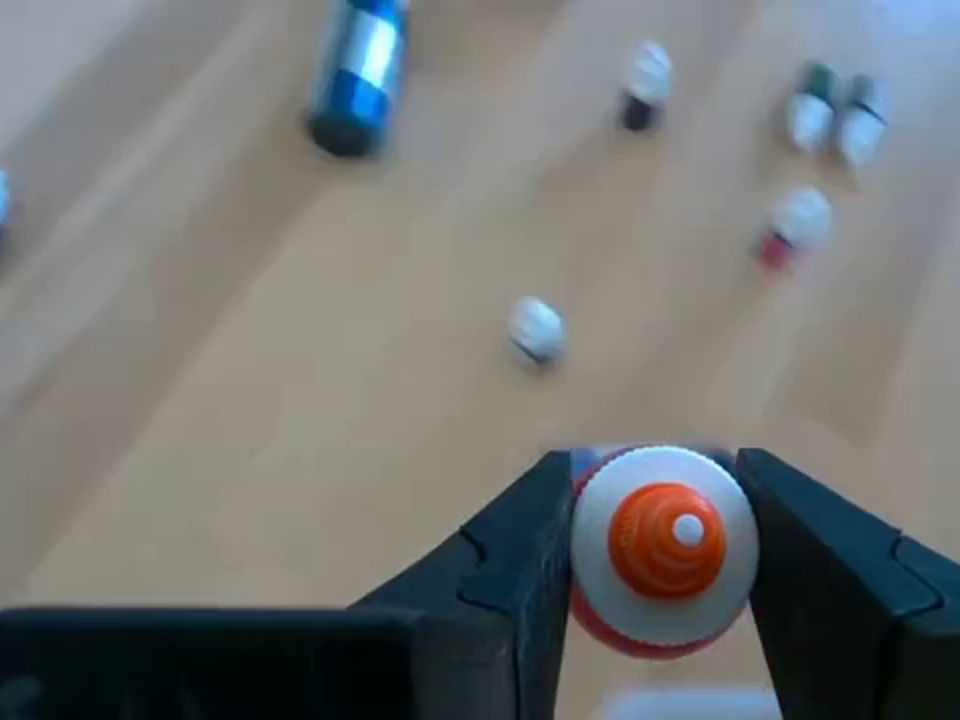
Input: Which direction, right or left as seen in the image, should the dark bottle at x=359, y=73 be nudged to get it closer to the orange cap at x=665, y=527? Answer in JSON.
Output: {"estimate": "right"}
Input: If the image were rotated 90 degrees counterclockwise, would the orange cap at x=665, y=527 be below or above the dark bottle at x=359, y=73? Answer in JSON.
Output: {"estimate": "above"}
